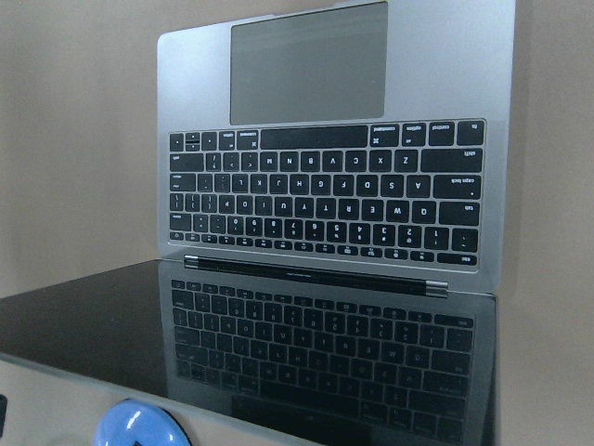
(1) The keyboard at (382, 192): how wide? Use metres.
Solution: Approx. 0.104 m
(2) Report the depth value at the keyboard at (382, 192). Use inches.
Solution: Approx. 12.7 in
